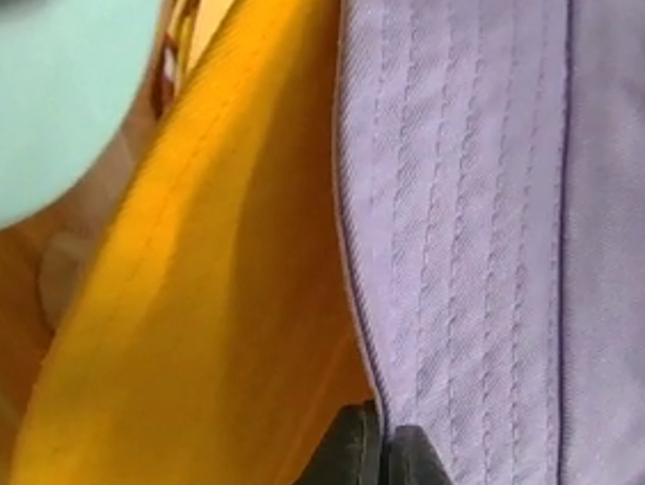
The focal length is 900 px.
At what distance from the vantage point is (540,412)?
161mm

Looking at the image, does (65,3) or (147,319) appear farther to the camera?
(147,319)

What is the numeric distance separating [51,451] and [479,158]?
0.092 meters

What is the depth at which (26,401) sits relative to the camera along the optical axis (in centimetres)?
26.6

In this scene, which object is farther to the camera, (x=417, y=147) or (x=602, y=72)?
(x=602, y=72)

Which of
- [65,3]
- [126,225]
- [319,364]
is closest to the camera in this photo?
[65,3]

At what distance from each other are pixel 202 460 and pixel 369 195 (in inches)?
2.32

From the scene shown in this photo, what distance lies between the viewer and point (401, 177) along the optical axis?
155 millimetres

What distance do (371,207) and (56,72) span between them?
93 mm

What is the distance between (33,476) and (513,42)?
0.119 m

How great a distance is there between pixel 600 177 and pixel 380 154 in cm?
4.9

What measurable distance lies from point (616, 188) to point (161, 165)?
0.286 feet

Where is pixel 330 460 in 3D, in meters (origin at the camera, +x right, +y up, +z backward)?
(0.001, -0.029, -0.117)

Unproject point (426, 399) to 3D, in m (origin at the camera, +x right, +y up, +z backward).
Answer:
(0.018, -0.027, -0.151)

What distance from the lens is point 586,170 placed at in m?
0.172

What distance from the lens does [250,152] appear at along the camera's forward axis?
0.506ft

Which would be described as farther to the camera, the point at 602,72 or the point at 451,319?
the point at 602,72

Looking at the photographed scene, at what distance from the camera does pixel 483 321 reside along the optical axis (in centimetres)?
15.9

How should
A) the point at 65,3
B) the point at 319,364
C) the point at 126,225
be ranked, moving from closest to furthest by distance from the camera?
the point at 65,3 → the point at 126,225 → the point at 319,364

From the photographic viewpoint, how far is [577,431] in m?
0.163

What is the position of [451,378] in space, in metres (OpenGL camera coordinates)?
(0.023, -0.024, -0.154)

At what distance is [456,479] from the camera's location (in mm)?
151

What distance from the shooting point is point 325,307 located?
0.165 m
